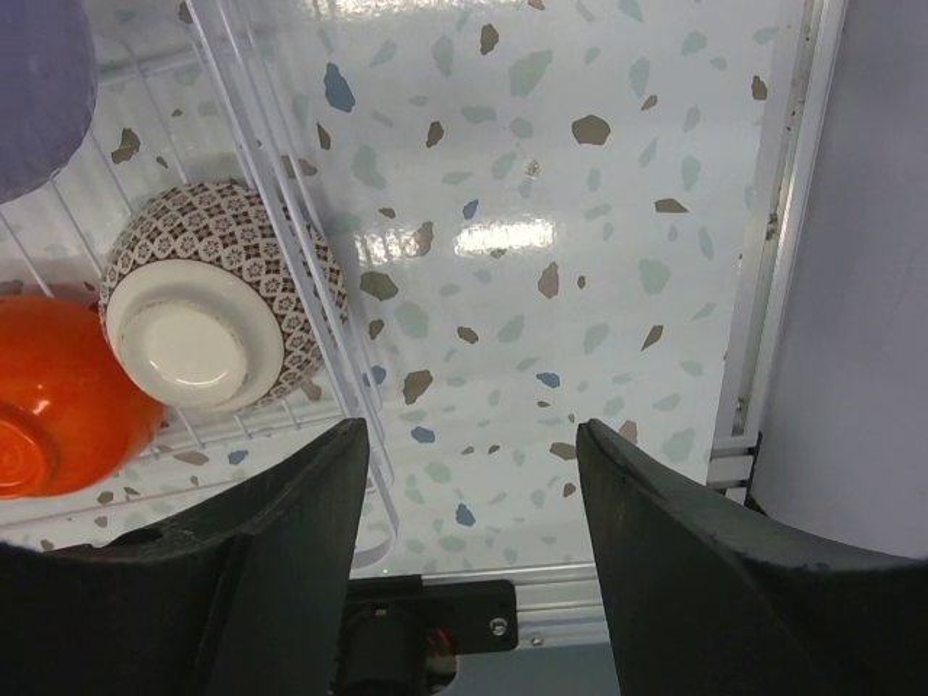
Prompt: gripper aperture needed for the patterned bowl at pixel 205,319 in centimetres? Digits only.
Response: 8

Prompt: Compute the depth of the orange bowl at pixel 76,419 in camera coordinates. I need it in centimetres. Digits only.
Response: 27

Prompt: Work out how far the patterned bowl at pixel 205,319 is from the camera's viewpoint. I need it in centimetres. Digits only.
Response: 23

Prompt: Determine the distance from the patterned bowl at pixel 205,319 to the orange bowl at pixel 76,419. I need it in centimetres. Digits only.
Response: 10

